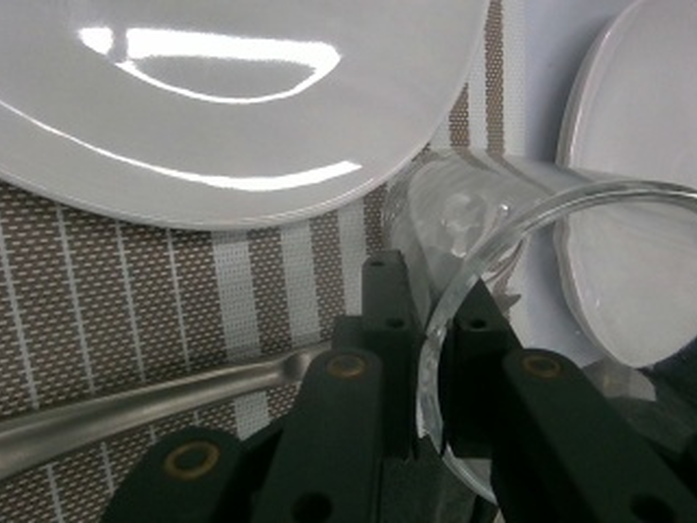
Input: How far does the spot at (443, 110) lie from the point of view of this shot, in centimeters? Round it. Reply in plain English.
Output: About 17 cm.
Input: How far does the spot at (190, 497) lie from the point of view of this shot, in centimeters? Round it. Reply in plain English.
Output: About 5 cm.
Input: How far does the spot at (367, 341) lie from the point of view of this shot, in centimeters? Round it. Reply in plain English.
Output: About 8 cm.
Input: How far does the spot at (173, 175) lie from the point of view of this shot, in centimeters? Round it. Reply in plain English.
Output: About 12 cm.
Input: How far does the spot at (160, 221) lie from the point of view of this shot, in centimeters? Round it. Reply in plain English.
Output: About 12 cm.
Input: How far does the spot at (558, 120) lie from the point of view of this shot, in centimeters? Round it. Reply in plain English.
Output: About 24 cm.
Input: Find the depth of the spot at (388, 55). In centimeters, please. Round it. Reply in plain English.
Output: It's about 17 cm away.
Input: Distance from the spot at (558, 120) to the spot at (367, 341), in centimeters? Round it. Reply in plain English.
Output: 20 cm or so.
